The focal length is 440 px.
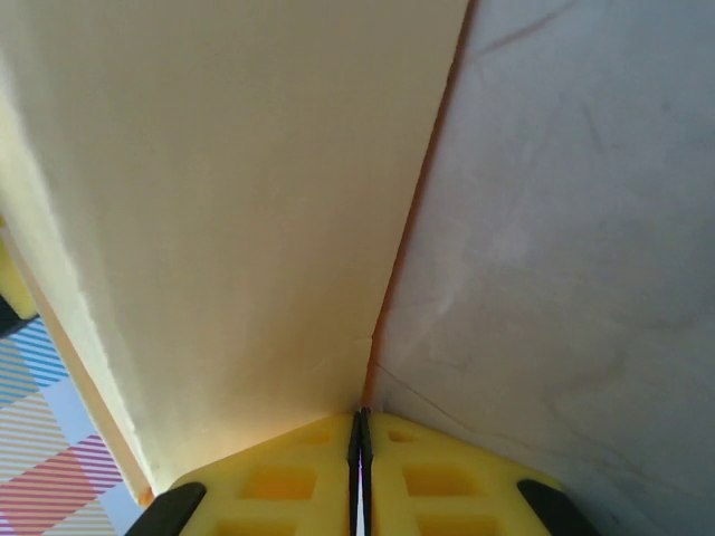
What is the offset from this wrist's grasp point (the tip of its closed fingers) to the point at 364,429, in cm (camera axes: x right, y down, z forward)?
(0.1, -0.6, -1.4)

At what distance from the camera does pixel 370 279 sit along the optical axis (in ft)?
0.245

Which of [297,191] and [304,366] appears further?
[304,366]

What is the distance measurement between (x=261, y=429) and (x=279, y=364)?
0.019 m

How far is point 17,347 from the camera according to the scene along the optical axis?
1.694 feet

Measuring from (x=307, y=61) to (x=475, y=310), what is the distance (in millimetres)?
39

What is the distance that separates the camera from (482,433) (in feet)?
0.231

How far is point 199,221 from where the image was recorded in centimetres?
6.3

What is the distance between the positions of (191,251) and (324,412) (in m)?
0.047

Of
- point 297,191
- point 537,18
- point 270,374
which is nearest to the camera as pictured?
point 537,18

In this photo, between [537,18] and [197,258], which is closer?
[537,18]

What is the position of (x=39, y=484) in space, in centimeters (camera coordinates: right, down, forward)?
(-39.1, 26.9, 54.4)

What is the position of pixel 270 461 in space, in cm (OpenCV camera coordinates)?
(-1.3, 3.0, 6.9)

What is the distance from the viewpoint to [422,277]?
0.067 m

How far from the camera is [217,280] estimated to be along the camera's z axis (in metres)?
0.070

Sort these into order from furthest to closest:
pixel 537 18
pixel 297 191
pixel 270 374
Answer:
pixel 270 374 > pixel 297 191 > pixel 537 18

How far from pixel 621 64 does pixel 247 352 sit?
69 mm

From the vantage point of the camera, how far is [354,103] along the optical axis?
0.187 feet

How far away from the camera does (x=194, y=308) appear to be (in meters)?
0.073

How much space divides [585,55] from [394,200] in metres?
0.032

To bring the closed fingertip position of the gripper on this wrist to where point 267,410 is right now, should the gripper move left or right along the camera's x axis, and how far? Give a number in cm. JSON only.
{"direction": "left", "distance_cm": 1.9}

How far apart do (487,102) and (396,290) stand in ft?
0.111

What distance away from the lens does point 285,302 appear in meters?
0.076

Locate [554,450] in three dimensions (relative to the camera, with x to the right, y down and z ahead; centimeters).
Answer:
(2.8, 2.5, 6.0)

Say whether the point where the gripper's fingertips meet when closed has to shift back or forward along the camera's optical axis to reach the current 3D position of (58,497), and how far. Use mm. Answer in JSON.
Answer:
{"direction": "forward", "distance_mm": 467}

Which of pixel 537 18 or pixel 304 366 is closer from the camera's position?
pixel 537 18

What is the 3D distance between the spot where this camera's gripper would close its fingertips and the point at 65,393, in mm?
601
